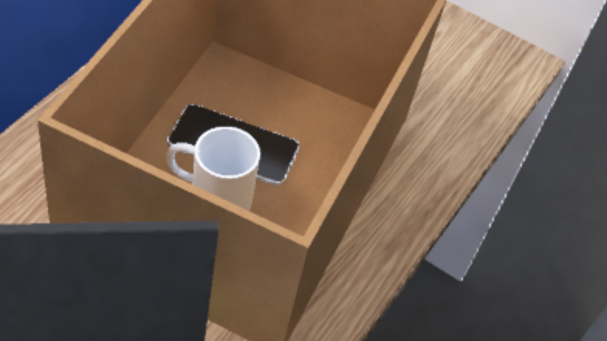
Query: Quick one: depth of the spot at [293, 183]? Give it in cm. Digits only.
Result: 120.6
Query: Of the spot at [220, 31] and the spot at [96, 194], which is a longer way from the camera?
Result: spot at [220, 31]
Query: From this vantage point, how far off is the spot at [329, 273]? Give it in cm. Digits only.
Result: 113.6
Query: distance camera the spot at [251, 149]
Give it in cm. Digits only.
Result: 113.1
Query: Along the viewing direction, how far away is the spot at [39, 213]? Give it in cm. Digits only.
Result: 112.8
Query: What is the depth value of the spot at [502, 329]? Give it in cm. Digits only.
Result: 183.7
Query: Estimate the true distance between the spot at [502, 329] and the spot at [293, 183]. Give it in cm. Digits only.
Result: 78.8
